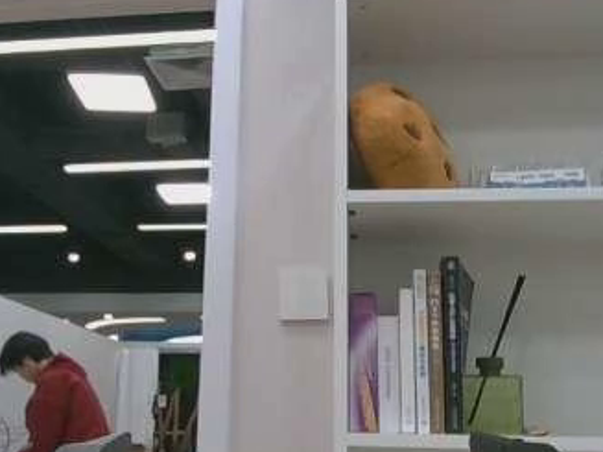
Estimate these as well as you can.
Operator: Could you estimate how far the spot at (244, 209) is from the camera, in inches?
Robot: 52.8 inches
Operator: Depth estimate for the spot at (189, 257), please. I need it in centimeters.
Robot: 651.5 centimeters
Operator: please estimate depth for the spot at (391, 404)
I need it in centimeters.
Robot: 103.7 centimeters
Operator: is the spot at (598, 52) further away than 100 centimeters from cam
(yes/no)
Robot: yes
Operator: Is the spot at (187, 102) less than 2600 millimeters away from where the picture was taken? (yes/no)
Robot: no
